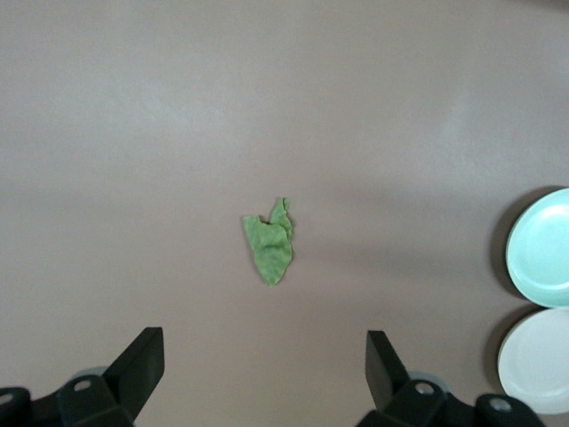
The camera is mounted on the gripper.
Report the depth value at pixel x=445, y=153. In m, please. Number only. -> 0.538
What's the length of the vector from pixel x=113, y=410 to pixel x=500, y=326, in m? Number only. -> 0.668
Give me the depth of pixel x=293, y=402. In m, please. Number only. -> 0.613
